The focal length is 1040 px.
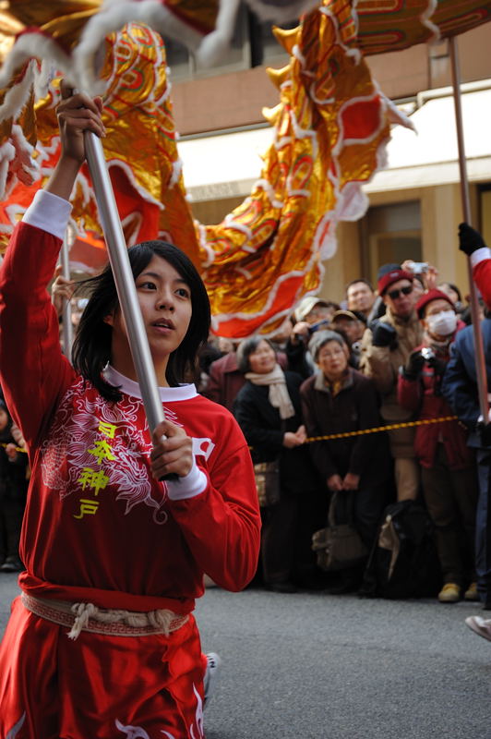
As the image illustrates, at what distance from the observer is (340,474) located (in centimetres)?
614

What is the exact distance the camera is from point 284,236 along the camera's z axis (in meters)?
3.70

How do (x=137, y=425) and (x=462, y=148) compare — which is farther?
(x=462, y=148)

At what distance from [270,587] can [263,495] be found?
569mm

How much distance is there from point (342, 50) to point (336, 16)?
0.16 metres

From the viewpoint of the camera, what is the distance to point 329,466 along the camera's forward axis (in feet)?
20.0

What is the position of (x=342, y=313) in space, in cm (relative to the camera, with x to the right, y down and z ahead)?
(62, -36, 664)

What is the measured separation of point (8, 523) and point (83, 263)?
4.16 m

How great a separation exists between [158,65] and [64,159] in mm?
1729

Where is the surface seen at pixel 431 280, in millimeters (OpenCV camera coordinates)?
(1139, -545, 6363)

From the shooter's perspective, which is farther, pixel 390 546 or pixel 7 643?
pixel 390 546

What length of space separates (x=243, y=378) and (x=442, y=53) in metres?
3.41

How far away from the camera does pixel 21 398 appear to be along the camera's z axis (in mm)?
1959

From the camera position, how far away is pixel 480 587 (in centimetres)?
523

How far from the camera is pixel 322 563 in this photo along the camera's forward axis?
19.4ft

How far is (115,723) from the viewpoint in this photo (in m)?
1.94

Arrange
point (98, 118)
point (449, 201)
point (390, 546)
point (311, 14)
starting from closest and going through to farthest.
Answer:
point (98, 118)
point (311, 14)
point (390, 546)
point (449, 201)

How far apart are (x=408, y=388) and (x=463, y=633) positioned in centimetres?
143

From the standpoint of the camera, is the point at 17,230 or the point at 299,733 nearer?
the point at 17,230

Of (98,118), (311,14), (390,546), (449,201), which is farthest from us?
(449,201)

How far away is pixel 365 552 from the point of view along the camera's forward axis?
19.2ft

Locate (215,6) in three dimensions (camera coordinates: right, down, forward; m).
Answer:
(-0.04, -0.47, 1.36)

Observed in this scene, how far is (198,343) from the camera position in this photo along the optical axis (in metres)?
2.29
